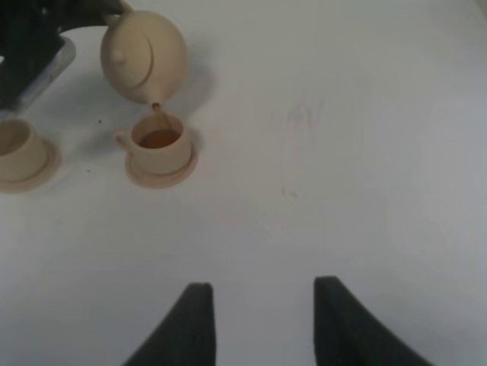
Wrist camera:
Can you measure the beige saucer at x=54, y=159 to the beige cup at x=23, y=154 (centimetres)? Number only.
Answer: 4.5
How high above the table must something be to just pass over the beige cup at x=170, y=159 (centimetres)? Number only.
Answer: 4.6
